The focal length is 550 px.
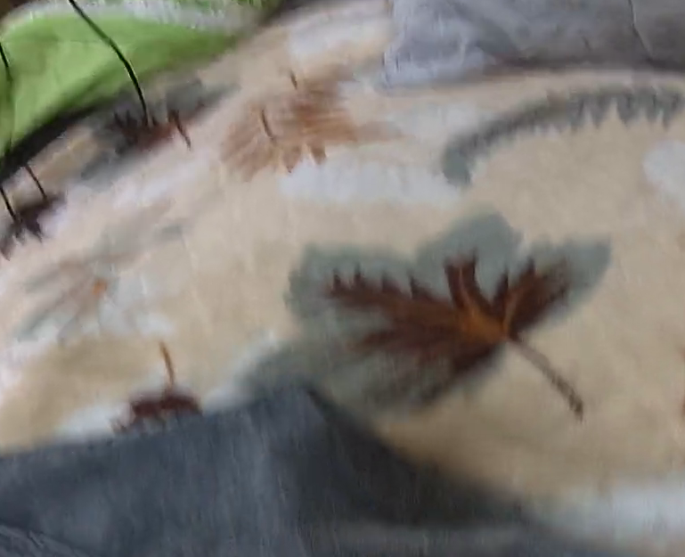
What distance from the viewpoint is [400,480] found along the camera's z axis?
16.4 centimetres

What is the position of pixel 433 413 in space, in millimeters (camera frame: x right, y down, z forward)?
(34, 49, 198)

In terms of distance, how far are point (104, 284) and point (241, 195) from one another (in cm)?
10.6

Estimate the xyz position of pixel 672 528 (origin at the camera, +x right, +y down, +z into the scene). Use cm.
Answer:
(10.4, 7.0, 13.4)

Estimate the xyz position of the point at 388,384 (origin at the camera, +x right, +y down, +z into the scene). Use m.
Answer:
(0.018, 0.042, 0.214)

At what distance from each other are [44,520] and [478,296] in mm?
199

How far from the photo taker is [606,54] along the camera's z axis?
0.317 m

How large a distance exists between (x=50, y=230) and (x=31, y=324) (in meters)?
0.141

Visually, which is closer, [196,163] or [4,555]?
[4,555]

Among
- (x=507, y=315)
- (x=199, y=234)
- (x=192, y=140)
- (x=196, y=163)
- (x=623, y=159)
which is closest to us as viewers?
(x=507, y=315)

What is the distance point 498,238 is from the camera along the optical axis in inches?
9.96

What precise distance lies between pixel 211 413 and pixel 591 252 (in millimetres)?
175

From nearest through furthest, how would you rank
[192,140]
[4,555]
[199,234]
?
[4,555] → [199,234] → [192,140]

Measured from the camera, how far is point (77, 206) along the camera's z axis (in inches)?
18.52

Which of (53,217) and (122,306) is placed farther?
(53,217)

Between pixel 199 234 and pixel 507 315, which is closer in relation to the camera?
pixel 507 315

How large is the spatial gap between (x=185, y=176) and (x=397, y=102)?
163mm

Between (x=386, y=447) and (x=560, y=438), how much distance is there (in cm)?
6.2

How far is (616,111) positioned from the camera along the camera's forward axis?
295 mm

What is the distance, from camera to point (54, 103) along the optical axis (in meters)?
0.497

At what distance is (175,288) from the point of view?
0.307 meters

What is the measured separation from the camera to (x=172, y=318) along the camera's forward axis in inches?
11.39

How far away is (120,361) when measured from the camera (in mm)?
278
